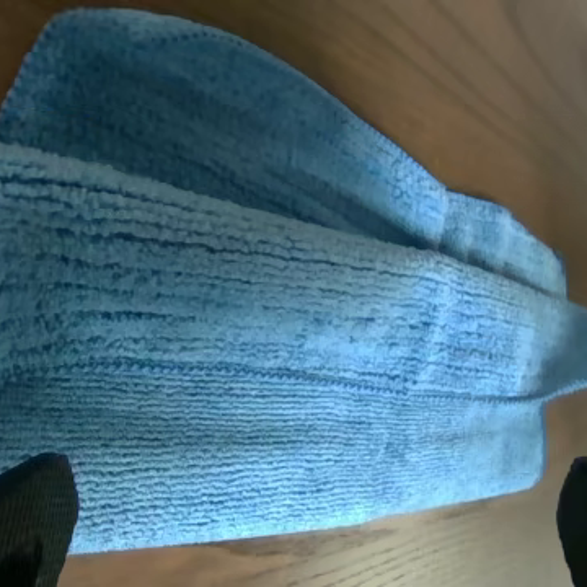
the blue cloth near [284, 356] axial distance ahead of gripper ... 0.06 m.
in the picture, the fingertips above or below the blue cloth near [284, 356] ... Below.
